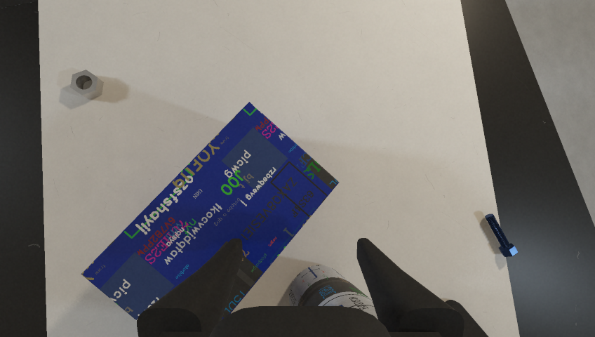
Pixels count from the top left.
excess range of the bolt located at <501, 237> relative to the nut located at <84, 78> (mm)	40
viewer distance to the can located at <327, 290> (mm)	189
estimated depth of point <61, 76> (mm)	245
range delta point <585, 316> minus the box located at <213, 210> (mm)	125
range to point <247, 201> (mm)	176
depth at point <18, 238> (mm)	227
